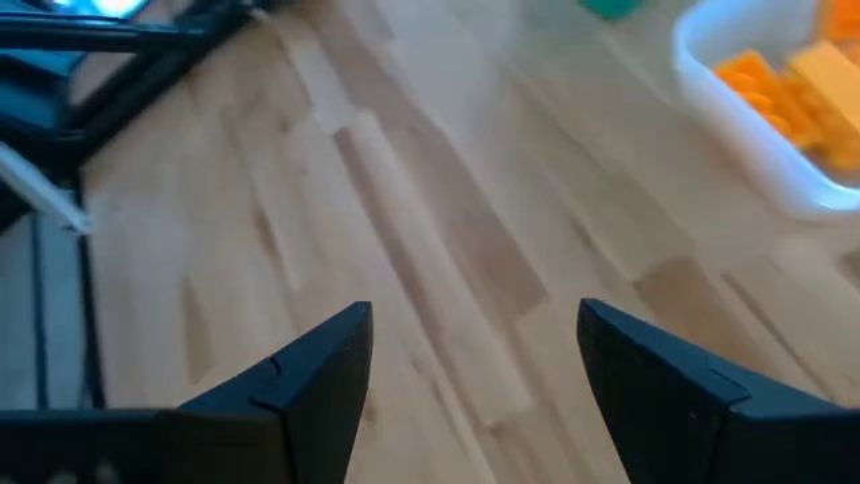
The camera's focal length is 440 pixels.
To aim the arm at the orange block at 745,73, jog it 6.6 in right and 2.4 in up.
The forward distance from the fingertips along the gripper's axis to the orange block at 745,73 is 7.0 in.
